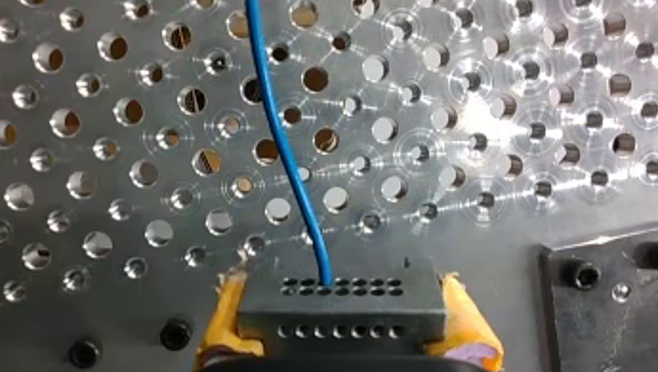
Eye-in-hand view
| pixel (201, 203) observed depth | 19.0 centimetres |
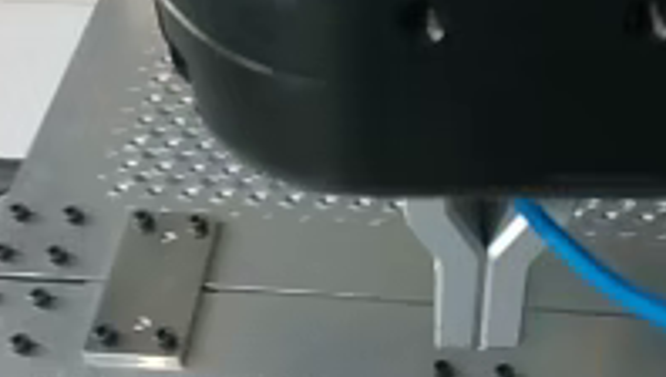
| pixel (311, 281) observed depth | 54.4 centimetres |
